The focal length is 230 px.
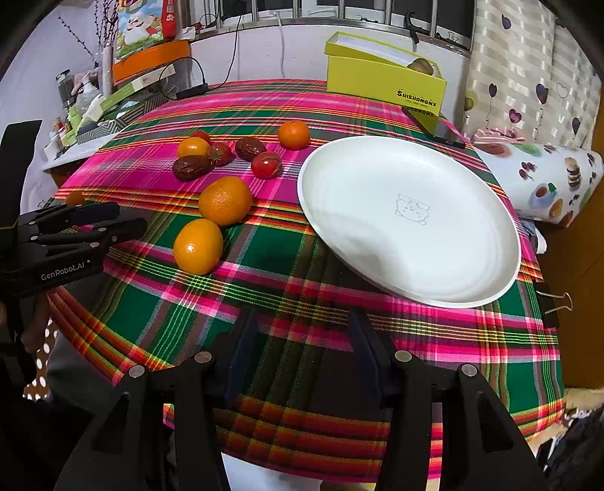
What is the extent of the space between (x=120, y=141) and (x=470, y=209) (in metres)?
0.605

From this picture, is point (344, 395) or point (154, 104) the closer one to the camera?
point (344, 395)

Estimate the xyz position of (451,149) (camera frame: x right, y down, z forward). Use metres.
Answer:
(0.232, -0.160, 0.275)

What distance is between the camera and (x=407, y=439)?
3.9 cm

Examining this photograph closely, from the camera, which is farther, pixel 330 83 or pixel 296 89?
pixel 296 89

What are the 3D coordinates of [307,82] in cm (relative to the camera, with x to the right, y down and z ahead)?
(1.9, -48.1, 52.6)

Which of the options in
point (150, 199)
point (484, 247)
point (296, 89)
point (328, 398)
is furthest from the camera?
point (296, 89)

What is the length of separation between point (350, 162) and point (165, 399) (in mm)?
224

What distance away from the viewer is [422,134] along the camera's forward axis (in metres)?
0.298

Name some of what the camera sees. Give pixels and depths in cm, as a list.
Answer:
- empty white plate (452,265): 14.1 cm

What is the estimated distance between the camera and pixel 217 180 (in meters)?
0.159

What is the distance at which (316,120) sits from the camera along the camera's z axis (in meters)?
0.307

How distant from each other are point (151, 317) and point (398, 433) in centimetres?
14.5

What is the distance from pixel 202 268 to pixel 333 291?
0.080 meters

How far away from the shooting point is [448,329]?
0.382ft

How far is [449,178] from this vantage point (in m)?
0.196

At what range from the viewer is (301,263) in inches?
5.88

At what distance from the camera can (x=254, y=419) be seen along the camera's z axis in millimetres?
89
